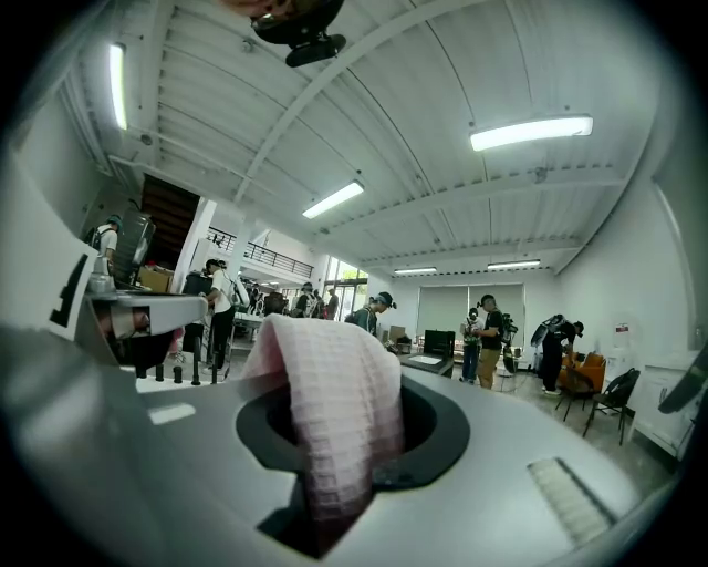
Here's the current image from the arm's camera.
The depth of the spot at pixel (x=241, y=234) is 2.65 m.
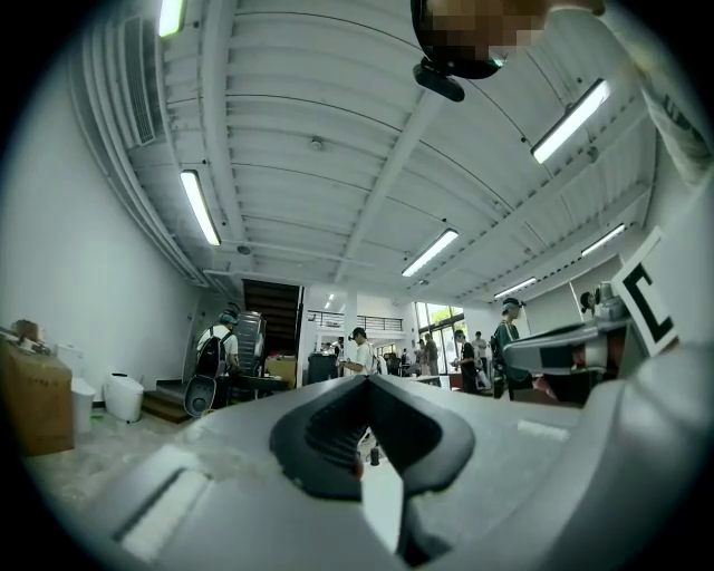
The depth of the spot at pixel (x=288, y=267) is 3.09 m.
